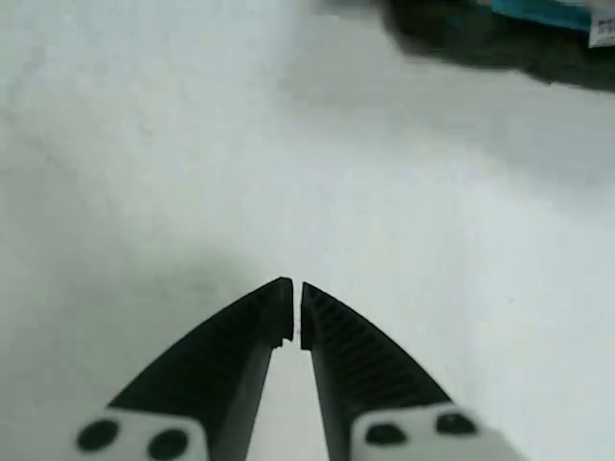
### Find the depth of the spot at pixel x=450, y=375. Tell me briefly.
The depth of the spot at pixel x=450, y=375 is 15.9 centimeters.

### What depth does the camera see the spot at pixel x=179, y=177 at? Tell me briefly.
From the lens, the spot at pixel x=179, y=177 is about 17.1 centimeters away.

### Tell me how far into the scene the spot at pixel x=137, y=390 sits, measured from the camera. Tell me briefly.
The distance from the camera to the spot at pixel x=137, y=390 is 8.6 centimeters.

